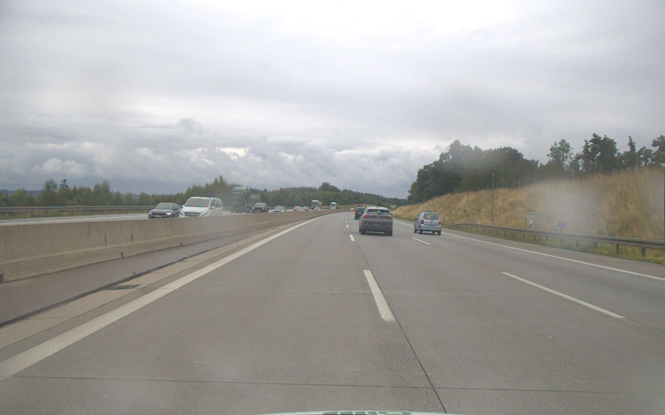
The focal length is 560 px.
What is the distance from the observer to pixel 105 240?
14.0 meters

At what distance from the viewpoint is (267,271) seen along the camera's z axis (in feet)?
42.2

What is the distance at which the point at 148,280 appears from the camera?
36.2 feet

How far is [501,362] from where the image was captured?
5.63m

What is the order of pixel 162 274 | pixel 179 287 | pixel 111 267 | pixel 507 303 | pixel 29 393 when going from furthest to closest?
1. pixel 111 267
2. pixel 162 274
3. pixel 179 287
4. pixel 507 303
5. pixel 29 393

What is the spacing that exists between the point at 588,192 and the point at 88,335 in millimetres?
40218

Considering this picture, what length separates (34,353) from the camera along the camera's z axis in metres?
5.61

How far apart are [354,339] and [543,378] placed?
7.14ft

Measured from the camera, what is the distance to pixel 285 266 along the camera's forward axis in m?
14.0

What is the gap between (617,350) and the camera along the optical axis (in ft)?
20.7

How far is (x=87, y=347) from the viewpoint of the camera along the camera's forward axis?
19.3 feet

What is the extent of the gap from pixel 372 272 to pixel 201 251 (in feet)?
22.1

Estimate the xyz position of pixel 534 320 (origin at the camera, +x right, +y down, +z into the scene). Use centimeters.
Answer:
(277, 156, 788)

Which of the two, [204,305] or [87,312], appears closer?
[87,312]

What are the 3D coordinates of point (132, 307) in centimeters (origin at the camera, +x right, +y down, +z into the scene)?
(-296, 143, 805)

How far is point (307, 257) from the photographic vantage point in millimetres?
16499

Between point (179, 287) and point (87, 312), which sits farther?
point (179, 287)

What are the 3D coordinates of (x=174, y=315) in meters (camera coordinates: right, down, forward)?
(-2.20, 1.43, 7.53)

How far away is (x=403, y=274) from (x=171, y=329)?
7.11 meters

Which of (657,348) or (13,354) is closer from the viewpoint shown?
(13,354)

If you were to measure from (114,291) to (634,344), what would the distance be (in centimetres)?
794

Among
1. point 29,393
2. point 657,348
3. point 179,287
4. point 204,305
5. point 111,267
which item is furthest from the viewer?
point 111,267

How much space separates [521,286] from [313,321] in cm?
579
